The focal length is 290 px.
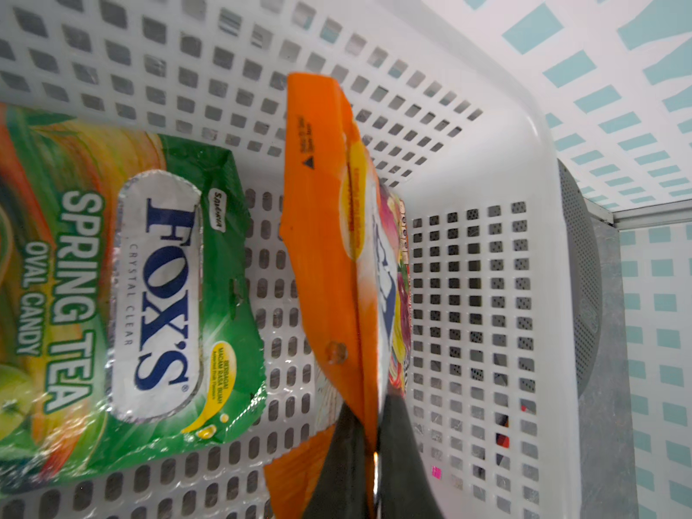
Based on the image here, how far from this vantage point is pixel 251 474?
169 millimetres

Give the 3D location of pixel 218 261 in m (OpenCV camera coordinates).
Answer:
(-0.060, 0.000, 0.145)

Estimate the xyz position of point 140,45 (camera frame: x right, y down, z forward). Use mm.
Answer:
(-72, -71, 107)

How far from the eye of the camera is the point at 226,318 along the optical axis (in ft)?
0.476

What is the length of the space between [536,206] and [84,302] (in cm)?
21.7

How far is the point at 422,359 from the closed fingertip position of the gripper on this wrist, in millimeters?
129

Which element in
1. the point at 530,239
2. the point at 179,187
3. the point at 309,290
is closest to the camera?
the point at 309,290

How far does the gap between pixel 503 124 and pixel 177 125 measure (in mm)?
172

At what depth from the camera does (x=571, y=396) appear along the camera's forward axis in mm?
148

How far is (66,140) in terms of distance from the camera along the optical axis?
117mm

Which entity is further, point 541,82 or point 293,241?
point 541,82

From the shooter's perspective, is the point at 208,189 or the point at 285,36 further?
the point at 208,189

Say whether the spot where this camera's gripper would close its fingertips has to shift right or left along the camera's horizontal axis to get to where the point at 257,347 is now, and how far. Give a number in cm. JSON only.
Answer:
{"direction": "left", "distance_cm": 5.3}

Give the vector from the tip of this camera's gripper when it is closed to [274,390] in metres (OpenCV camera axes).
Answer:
(-0.049, 0.024, 0.080)

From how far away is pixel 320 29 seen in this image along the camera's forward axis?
0.106 meters

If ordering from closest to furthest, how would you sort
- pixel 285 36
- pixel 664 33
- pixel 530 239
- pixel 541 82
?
1. pixel 285 36
2. pixel 530 239
3. pixel 664 33
4. pixel 541 82

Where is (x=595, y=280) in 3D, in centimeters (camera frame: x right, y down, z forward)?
(24.8, 2.0, 26.7)

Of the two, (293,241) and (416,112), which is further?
(416,112)

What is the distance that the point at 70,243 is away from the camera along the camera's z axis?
11.4cm

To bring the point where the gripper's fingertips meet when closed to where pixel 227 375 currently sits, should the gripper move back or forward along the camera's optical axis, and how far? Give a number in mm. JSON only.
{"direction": "forward", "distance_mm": 47}

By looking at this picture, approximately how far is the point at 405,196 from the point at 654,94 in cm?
25.8

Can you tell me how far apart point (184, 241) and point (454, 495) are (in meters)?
0.209

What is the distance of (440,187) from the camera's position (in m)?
0.203

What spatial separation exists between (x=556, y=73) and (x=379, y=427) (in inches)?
11.76

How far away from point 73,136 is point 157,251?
0.161 ft

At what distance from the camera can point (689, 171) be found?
14.49 inches

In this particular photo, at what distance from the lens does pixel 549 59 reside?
0.715 feet
